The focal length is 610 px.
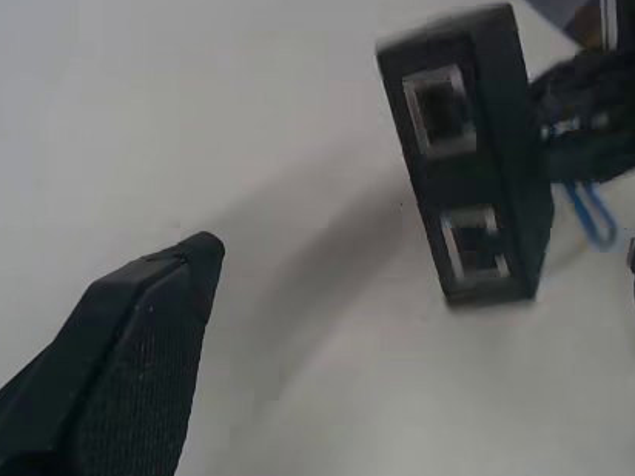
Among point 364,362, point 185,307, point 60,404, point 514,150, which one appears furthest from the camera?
point 364,362

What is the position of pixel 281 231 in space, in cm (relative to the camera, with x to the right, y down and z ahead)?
(-1.4, -0.3, 24.0)

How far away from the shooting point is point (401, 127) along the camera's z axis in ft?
0.39

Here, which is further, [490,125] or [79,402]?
[490,125]

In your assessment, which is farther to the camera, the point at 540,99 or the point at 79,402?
the point at 540,99

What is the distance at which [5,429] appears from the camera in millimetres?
62

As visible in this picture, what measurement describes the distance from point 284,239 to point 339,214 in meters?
0.03

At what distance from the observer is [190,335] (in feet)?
0.30

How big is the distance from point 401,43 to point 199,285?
0.06 metres

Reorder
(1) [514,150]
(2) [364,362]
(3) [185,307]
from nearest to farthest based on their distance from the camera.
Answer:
(3) [185,307] < (1) [514,150] < (2) [364,362]

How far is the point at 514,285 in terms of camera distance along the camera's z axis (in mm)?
125

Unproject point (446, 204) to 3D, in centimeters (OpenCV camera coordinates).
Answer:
(2.6, -0.7, 12.2)

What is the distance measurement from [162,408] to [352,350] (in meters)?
0.14

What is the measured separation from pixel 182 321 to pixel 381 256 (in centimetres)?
17.7

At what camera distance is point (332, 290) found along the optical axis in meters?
0.23

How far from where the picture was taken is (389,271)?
254 mm

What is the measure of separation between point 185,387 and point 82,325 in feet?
0.07

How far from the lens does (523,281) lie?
124 mm

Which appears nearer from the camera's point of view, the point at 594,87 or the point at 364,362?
the point at 594,87

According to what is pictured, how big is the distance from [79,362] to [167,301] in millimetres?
17

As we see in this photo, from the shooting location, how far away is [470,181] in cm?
11.9

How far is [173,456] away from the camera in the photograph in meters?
0.08

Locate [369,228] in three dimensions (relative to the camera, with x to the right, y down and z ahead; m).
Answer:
(0.023, -0.004, 0.265)
